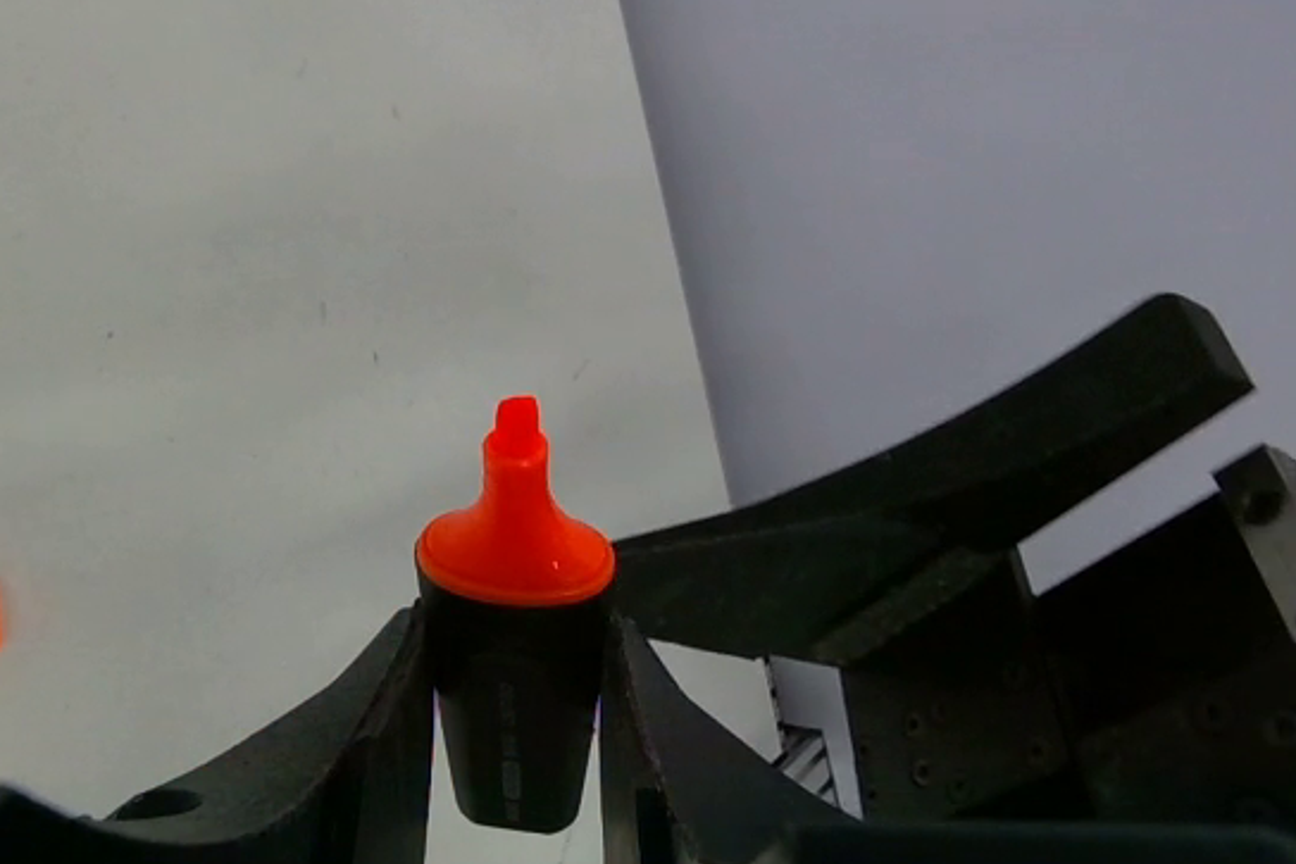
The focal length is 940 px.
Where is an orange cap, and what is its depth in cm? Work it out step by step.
Pixel: (508, 553)
Endpoints: (419, 566), (550, 497)
Size in the image = sqrt((550 - 419)^2 + (566 - 497)^2) = 148 px
True size: about 2.0 cm
Depth = focal length * true size / size in the image = 940 * 2.0 / 148 = 12.7 cm
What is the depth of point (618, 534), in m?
0.606
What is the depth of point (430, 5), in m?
0.504
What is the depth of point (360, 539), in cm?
46.9
